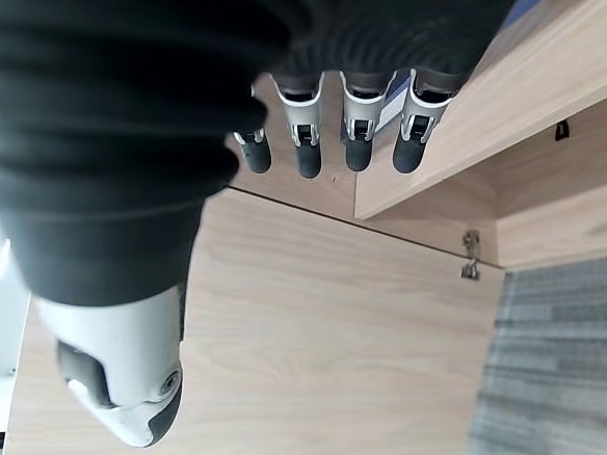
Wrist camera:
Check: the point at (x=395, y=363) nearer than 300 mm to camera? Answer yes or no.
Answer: No.
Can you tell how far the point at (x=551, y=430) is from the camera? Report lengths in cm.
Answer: Approx. 59.8 cm.
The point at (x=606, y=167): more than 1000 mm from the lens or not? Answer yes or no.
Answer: No.
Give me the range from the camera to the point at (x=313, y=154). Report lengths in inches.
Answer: Approx. 6.8 in.
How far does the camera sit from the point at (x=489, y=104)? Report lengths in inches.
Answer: Approx. 14.0 in.
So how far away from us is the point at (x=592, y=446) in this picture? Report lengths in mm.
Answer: Approx. 542 mm.
